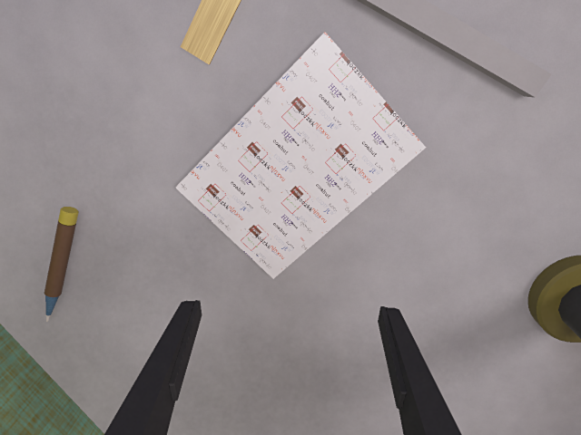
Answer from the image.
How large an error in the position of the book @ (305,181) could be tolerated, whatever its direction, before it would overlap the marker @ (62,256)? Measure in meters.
0.107
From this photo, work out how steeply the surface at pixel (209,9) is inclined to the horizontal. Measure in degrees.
0
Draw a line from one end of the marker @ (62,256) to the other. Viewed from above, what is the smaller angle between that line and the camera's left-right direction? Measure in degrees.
69
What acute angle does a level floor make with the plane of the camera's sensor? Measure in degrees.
19
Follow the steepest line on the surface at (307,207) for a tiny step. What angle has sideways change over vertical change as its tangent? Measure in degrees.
90
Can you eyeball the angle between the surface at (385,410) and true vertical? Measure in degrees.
90
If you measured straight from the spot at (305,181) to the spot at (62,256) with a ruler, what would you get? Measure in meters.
0.259
